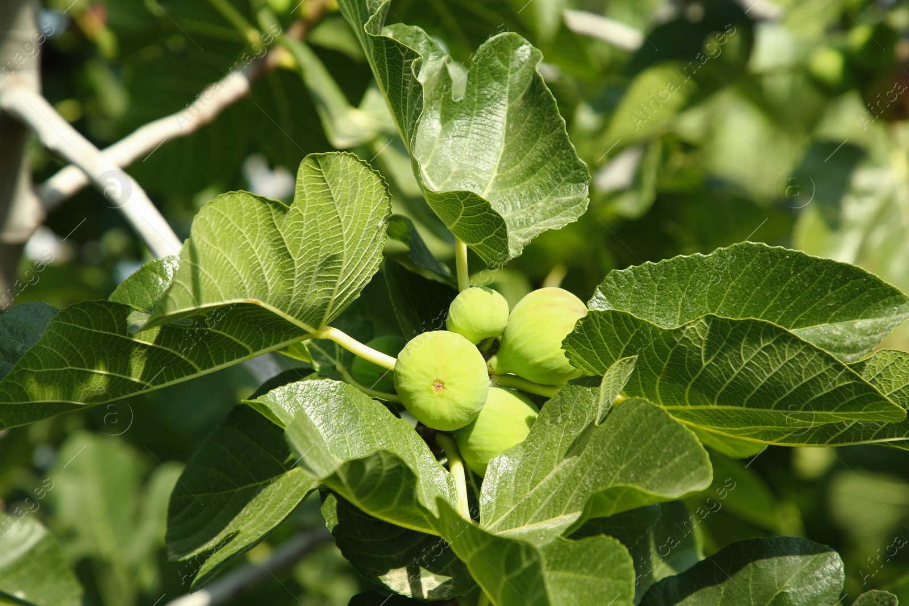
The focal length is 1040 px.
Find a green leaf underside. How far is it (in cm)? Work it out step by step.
Location: (286, 247)
Edge pixels: (145, 324), (389, 201)
Apparent size = sqrt((389 - 145)^2 + (324 - 201)^2) = 273 px
True size: about 10.3 cm
Depth = focal length * true size / apparent size = 1040 * 10.3 / 273 = 39.2 cm
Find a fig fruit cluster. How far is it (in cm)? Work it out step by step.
Location: (466, 372)
Edge pixels: (425, 424), (570, 293)
Apparent size = sqrt((570 - 425)^2 + (424 - 293)^2) = 195 px
True size: about 7.9 cm
Depth = focal length * true size / apparent size = 1040 * 7.9 / 195 = 42.1 cm
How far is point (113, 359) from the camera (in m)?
0.395
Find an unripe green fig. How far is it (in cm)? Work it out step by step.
Location: (442, 380)
Edge pixels: (420, 334), (463, 425)
Apparent size = sqrt((463 - 420)^2 + (425 - 334)^2) = 101 px
True size: about 4.0 cm
Depth = focal length * true size / apparent size = 1040 * 4.0 / 101 = 41.2 cm
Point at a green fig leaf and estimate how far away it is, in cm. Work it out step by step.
Location: (589, 465)
Edge pixels: (480, 496), (693, 436)
Apparent size = sqrt((693 - 480)^2 + (496 - 436)^2) = 221 px
True size: about 8.1 cm
Depth = focal length * true size / apparent size = 1040 * 8.1 / 221 = 38.1 cm
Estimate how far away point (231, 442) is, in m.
0.450
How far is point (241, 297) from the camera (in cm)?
38.8
